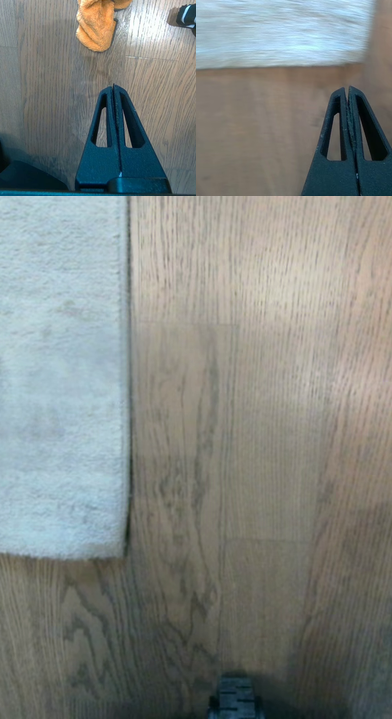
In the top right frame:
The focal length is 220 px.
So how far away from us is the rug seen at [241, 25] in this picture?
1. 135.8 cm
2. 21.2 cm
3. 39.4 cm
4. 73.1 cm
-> 3
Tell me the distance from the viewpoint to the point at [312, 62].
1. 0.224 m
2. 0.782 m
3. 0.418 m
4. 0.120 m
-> 3
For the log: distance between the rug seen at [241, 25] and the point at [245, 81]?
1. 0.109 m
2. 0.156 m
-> 1
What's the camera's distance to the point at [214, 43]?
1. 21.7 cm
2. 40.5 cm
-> 2
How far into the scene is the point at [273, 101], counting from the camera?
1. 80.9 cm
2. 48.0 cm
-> 2
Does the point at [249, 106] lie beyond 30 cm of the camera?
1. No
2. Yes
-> 2
